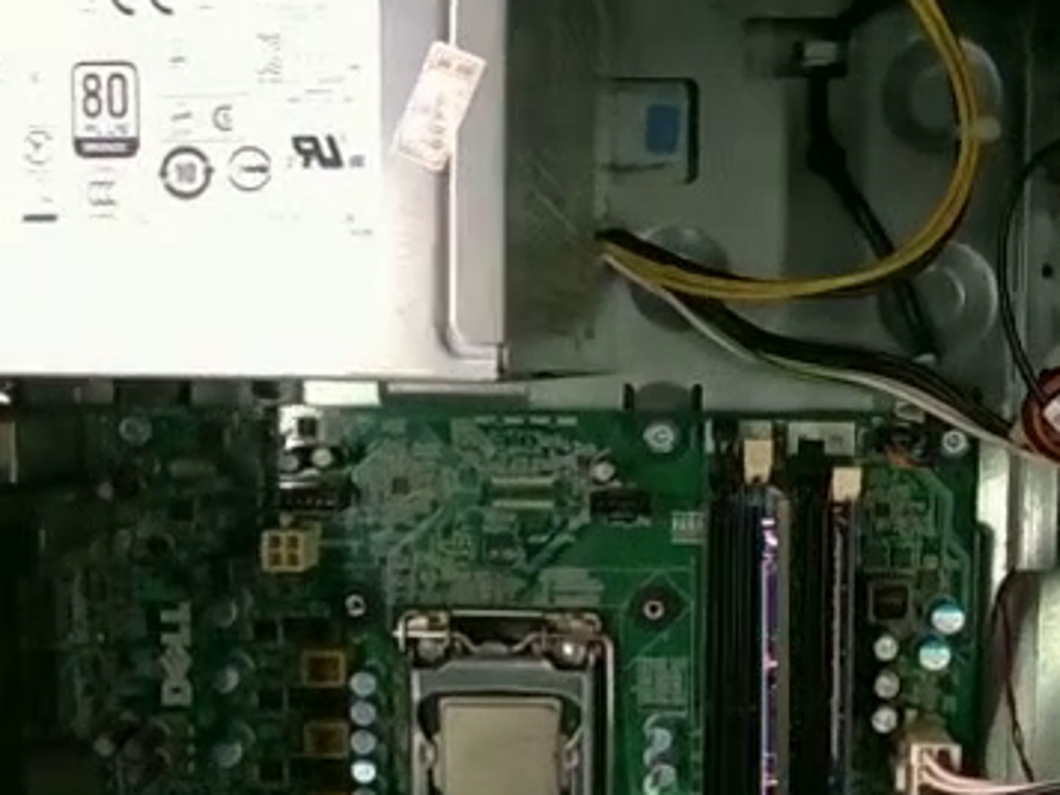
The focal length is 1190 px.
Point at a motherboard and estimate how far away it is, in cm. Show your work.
Location: (394, 665)
Edge pixels: (56, 732), (975, 678)
Size in the image = sqrt((975 - 56)^2 + (732 - 678)^2) = 921 px
Physical size ≈ 23.4 cm
Depth = focal length * physical size / size in the image = 1190 * 23.4 / 921 = 30.2 cm
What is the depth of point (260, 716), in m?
0.299
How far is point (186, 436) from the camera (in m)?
0.295
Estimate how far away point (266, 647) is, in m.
0.298
